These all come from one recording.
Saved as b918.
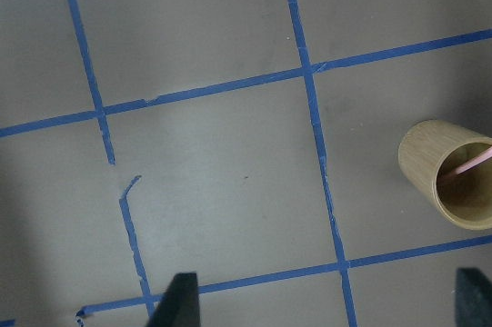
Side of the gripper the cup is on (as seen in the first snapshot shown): right
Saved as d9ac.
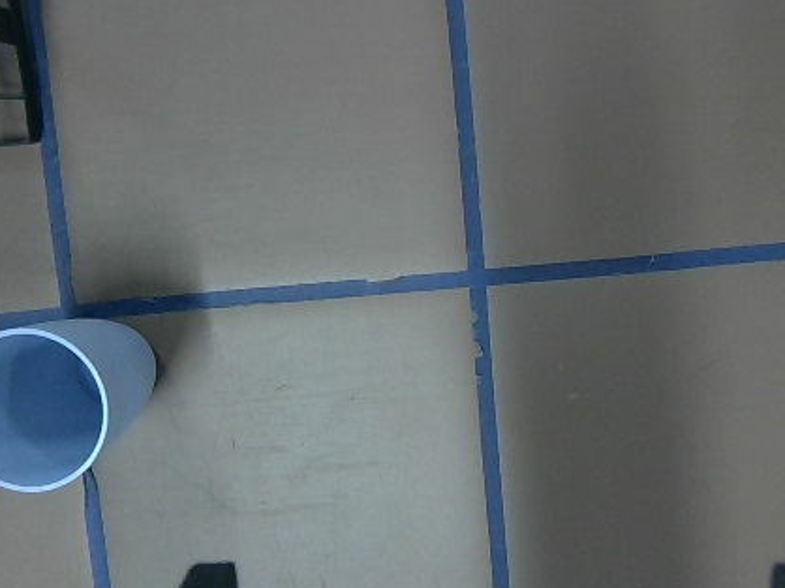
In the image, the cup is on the left.
